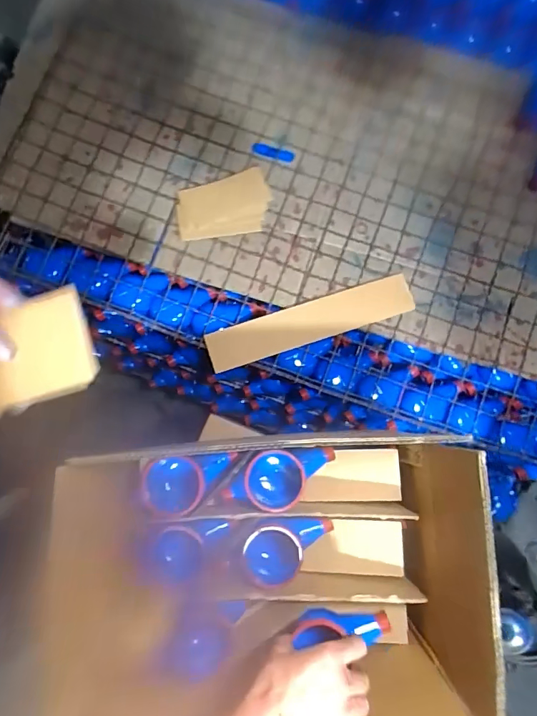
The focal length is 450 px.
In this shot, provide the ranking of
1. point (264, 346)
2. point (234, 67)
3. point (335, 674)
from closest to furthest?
point (335, 674) < point (264, 346) < point (234, 67)

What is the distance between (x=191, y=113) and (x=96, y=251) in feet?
1.068

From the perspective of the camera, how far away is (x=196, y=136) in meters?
0.856

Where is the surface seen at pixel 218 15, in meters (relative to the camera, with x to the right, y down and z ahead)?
(-0.091, -0.630, 0.818)

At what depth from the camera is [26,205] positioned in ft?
2.727

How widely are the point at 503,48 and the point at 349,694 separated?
41.60 inches

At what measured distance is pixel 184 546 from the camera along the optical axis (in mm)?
605

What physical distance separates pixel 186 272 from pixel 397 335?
0.400 m

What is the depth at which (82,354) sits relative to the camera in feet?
1.142

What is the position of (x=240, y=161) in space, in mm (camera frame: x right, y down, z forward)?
(-53, -378, 853)

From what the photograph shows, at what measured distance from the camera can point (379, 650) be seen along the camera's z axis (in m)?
0.578

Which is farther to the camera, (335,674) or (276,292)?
(276,292)

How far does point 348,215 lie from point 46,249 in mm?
559

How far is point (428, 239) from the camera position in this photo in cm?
79.8

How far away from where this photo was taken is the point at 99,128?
849 mm

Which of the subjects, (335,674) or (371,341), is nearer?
(335,674)

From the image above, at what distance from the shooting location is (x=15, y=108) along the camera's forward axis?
81.8cm

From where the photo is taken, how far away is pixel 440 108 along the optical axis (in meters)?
0.806

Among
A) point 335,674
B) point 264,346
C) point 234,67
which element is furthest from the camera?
point 234,67

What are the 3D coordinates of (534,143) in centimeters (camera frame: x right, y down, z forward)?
(49.6, -40.1, 81.7)

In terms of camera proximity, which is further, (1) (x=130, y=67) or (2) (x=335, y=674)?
(1) (x=130, y=67)

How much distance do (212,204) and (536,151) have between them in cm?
60.7

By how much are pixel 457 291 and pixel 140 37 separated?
0.778 meters
